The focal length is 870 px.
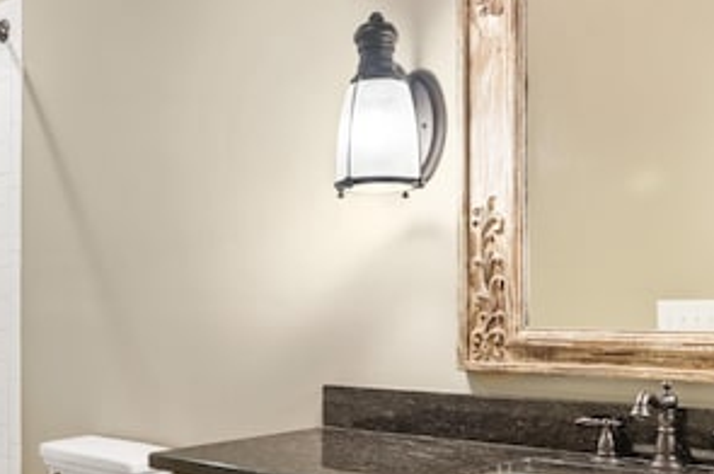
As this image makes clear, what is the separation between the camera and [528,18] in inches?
72.3

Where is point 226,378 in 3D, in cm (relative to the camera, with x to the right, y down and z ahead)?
(-35, 38, 229)

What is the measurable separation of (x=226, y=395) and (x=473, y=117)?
38.6 inches

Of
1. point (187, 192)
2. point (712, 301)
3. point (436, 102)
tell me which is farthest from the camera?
point (187, 192)

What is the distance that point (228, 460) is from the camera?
153 centimetres

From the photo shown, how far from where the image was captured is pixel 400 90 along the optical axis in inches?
74.2

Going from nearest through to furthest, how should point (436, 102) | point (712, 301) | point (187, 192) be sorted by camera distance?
point (712, 301), point (436, 102), point (187, 192)

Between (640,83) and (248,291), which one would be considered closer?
(640,83)

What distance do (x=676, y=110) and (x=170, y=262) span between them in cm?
138

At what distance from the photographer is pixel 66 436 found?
266 cm

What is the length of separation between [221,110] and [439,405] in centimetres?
101

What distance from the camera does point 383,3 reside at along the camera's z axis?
2.04m

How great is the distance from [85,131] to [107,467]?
41.7 inches

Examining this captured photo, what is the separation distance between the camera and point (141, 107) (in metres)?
2.55

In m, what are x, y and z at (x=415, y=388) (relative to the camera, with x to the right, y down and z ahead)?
(0.13, 0.33, 1.92)

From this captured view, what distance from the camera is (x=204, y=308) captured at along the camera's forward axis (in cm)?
235

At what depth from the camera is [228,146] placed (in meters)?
2.33

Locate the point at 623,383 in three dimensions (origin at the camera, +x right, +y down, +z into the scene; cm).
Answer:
(50, 28, 167)

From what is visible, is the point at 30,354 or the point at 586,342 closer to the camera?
the point at 586,342

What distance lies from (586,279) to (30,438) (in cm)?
193

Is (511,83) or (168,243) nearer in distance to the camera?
(511,83)

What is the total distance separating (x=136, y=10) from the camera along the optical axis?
2581 mm

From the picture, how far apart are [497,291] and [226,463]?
662 millimetres
